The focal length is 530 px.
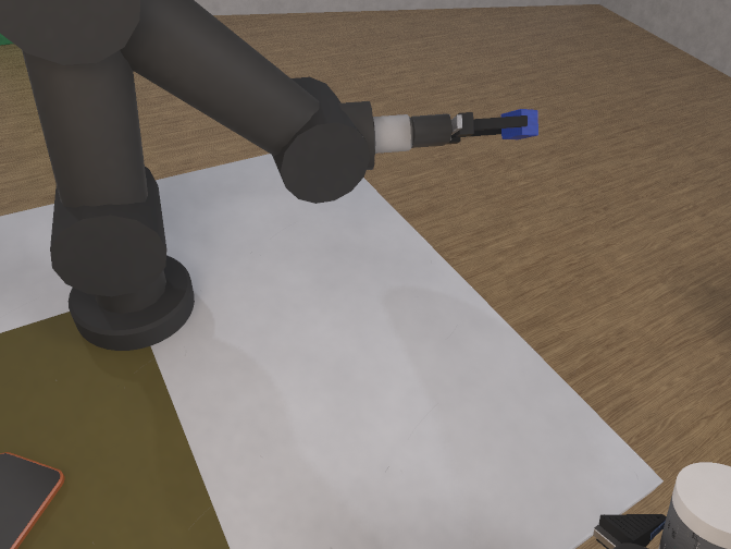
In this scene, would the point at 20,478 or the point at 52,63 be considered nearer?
the point at 52,63

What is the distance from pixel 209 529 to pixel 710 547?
383 millimetres

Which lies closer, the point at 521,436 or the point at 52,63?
the point at 52,63

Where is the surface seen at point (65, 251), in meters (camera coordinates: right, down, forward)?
(-0.281, -0.022, 0.483)

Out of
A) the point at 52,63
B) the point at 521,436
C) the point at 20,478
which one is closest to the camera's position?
the point at 52,63

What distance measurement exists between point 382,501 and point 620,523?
20.2 centimetres

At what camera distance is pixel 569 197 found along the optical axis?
216.4cm

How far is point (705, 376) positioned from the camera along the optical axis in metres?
1.56

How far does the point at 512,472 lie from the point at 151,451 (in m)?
0.36

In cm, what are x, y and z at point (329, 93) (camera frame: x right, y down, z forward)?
(-4.3, -21.4, 62.0)

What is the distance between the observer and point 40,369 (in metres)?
0.56

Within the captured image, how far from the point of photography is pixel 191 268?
0.69 m

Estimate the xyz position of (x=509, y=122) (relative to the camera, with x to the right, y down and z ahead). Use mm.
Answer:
(168, -177, 618)

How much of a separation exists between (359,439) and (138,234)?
0.30 meters

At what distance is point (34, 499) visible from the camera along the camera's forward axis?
457mm

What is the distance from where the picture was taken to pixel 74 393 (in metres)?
0.54

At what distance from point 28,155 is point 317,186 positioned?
196.8cm

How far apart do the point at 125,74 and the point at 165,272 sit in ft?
0.86

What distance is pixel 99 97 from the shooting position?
0.42 metres

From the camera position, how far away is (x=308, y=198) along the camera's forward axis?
24.13 inches

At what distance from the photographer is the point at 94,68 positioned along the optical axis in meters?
0.40

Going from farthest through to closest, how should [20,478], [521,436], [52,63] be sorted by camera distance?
[521,436], [20,478], [52,63]
